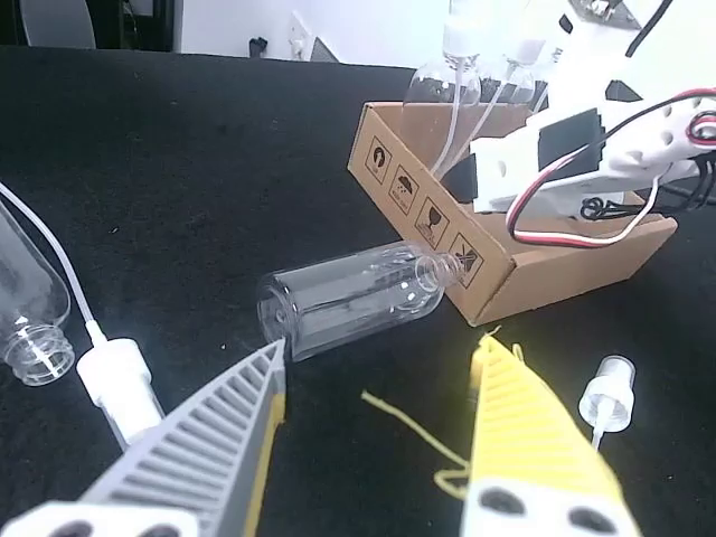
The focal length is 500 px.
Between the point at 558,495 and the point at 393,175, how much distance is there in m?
0.267

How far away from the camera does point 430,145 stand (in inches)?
14.11

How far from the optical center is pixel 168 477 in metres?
0.083

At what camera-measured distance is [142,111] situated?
1.176 ft

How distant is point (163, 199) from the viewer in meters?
0.303

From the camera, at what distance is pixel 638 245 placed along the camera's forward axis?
0.319m

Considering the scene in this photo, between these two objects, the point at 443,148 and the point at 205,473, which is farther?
the point at 443,148

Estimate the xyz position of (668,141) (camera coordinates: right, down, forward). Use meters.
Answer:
(0.131, -0.053, 0.212)

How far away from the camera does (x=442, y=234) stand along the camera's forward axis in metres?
0.298

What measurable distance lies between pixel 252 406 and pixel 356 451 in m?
0.135

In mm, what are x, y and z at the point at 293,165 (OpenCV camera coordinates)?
(-45, -75, 363)

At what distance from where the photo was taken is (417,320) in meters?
0.291

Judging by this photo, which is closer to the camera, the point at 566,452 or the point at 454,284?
the point at 566,452

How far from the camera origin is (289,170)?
0.357 metres

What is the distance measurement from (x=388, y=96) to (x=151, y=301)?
0.327 metres

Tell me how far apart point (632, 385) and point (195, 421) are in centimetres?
28.1

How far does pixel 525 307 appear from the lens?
31.5 cm

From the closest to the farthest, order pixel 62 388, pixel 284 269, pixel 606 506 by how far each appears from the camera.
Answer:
1. pixel 606 506
2. pixel 62 388
3. pixel 284 269

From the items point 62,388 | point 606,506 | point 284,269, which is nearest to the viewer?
point 606,506

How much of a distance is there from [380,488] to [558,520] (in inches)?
6.11

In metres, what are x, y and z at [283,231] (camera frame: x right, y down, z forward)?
(-0.045, -0.023, 0.311)

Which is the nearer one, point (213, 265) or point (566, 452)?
point (566, 452)

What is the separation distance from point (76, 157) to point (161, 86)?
0.110m
